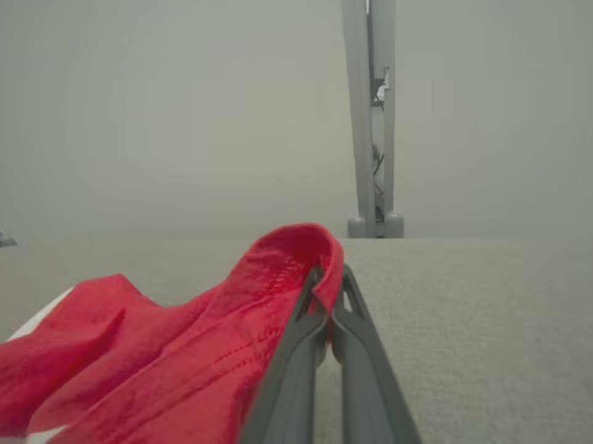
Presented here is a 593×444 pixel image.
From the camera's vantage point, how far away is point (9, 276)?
0.363 meters

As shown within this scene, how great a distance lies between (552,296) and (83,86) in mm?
773

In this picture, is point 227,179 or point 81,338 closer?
point 81,338

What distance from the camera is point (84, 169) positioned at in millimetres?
719

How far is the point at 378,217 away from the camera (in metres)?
0.626

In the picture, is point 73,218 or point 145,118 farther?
point 73,218

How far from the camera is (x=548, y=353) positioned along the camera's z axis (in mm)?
156

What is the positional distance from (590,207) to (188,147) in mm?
769

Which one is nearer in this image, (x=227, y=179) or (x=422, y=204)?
(x=422, y=204)

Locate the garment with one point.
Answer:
[147,358]

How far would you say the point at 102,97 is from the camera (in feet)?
2.024

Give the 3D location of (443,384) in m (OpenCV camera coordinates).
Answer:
(0.080, 0.089, 0.153)

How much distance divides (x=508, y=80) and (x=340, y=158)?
29.0cm

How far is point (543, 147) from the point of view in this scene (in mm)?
480

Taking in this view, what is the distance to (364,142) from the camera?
1.815 feet

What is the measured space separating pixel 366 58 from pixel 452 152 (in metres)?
0.215

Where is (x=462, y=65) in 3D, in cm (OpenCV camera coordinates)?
(25.2, -23.9, 45.6)

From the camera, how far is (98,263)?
0.349 metres
